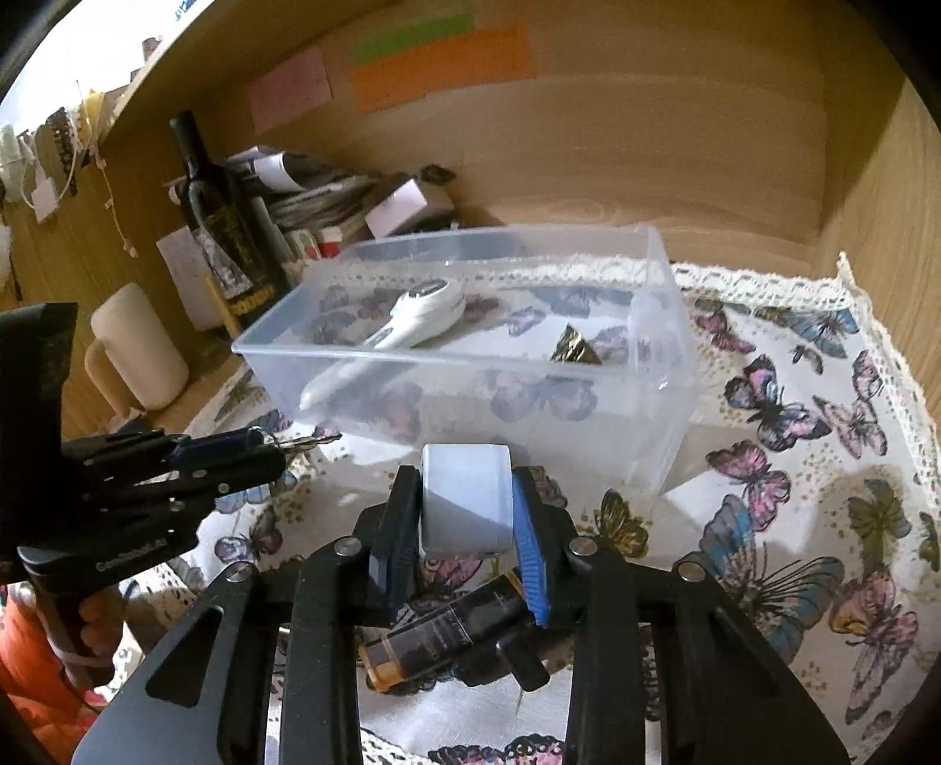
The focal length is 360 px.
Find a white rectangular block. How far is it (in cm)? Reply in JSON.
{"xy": [468, 501], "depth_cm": 10.8}
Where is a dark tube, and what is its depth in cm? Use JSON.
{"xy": [447, 636], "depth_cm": 11.8}
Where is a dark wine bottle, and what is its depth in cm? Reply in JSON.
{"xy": [224, 224], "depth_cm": 27.1}
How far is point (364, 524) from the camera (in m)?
0.09
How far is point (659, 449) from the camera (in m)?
0.13
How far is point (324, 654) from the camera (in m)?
0.05
